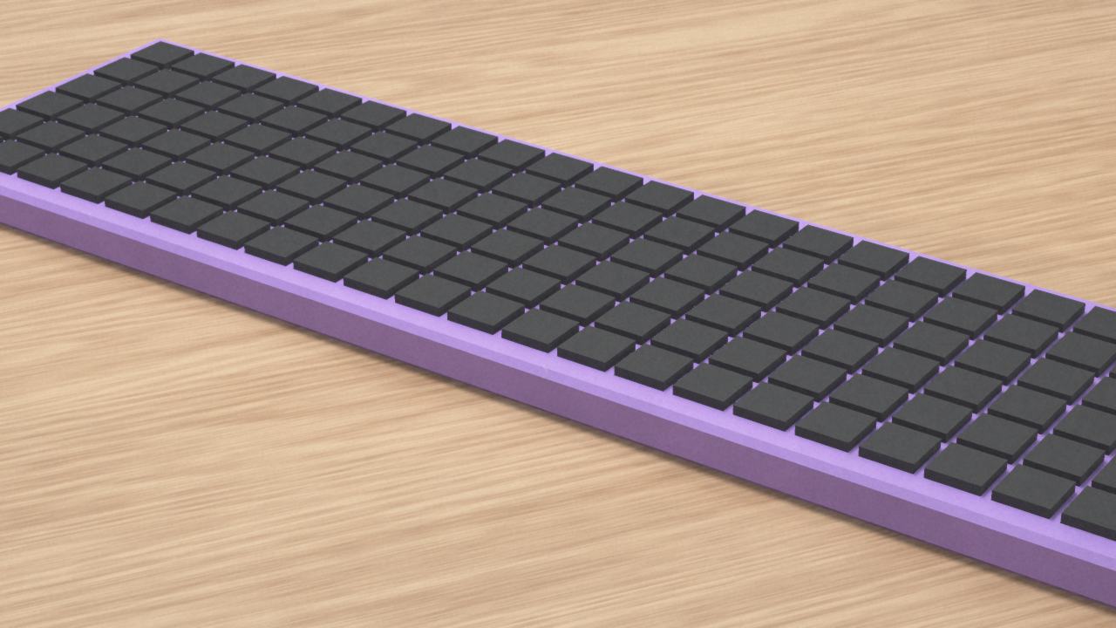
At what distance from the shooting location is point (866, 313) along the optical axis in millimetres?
718

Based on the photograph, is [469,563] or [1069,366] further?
[1069,366]

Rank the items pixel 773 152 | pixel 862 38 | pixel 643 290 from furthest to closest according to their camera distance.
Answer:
pixel 862 38 > pixel 773 152 > pixel 643 290

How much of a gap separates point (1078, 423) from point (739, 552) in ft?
0.331

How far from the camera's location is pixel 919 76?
924 mm

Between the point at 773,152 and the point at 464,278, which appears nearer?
the point at 464,278

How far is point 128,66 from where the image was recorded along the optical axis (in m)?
0.878

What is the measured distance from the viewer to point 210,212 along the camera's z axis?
0.772 meters

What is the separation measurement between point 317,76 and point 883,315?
285mm

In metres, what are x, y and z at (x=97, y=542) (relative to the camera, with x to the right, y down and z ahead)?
(-0.118, 0.059, 0.636)

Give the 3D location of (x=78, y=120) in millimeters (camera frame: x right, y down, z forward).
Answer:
(-161, -65, 835)

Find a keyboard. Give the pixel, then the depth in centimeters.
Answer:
(599, 298), 72.4 centimeters

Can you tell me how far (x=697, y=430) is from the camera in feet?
2.190

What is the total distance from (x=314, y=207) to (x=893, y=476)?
0.733 feet

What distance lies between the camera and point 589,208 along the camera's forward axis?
778 mm

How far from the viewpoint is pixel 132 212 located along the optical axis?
776mm

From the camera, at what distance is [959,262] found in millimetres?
786

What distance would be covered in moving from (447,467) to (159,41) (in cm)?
29.1
